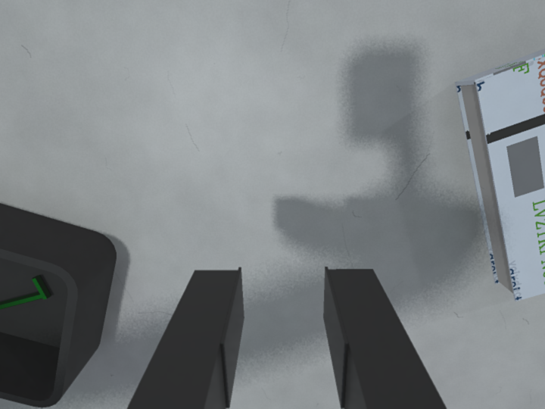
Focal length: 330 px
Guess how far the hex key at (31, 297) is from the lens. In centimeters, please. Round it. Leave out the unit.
21
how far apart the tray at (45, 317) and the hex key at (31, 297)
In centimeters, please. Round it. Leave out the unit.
2
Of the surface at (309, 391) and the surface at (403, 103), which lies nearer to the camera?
surface at (403, 103)
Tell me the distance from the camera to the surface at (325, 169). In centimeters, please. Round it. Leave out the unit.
19
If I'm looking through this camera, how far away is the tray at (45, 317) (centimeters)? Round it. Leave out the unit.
22
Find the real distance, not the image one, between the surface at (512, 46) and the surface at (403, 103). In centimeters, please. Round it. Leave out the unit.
6
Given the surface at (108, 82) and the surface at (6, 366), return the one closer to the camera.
surface at (108, 82)
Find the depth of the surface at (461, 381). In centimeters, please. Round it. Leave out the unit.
23
